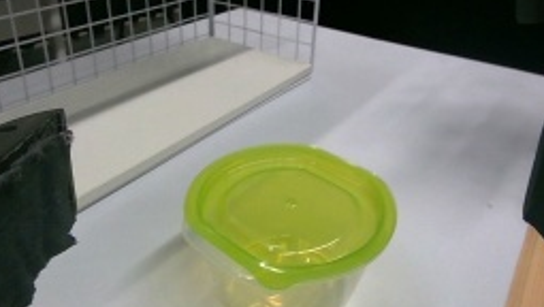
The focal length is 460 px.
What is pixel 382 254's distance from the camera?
0.991 ft

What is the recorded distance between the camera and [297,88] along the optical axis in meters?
0.51

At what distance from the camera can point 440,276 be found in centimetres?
29.0

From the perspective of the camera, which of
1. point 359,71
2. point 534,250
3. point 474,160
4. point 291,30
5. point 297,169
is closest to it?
point 297,169

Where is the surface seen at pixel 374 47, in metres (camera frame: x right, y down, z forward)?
(0.142, -0.147, 0.638)

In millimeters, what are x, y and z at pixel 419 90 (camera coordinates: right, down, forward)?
(165, -72, 523)

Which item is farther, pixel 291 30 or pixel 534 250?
pixel 291 30

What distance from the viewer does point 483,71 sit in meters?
0.59

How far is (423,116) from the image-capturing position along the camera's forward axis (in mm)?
469

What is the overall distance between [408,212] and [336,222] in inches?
4.94

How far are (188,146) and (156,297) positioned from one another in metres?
0.15

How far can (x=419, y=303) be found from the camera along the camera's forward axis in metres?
0.27

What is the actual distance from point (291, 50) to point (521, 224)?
0.35 meters

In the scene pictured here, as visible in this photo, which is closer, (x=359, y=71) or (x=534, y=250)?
(x=534, y=250)

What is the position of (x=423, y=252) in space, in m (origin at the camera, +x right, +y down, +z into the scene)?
(0.096, 0.063, 0.306)

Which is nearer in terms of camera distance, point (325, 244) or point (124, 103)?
point (325, 244)

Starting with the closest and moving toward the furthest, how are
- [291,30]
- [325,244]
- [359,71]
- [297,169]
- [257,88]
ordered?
[325,244] < [297,169] < [257,88] < [359,71] < [291,30]

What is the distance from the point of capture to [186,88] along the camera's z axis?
0.46m

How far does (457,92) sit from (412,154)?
16.0 centimetres

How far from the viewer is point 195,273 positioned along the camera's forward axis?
0.911ft

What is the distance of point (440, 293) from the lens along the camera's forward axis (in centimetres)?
27.9

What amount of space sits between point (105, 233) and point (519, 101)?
0.45 meters
